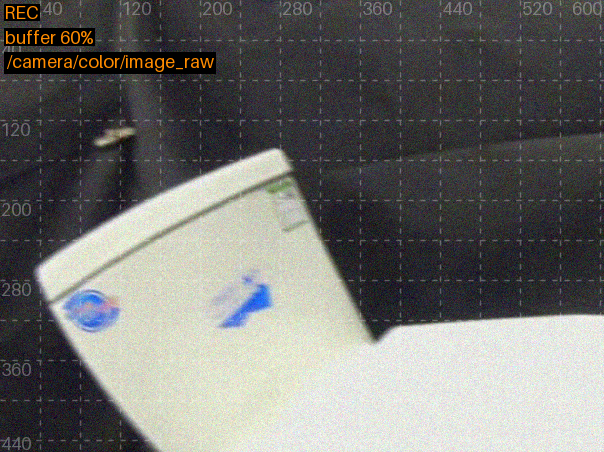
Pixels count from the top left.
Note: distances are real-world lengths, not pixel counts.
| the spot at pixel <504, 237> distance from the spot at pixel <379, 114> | 34 cm. |
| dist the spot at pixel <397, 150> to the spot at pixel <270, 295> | 41 cm. |
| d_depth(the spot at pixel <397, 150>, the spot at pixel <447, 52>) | 13 cm. |
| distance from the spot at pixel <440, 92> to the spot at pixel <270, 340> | 50 cm. |
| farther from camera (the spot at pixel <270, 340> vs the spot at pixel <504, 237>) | The spot at pixel <504, 237>. |
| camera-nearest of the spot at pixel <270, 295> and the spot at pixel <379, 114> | The spot at pixel <270, 295>. |
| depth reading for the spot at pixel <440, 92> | 70 cm. |
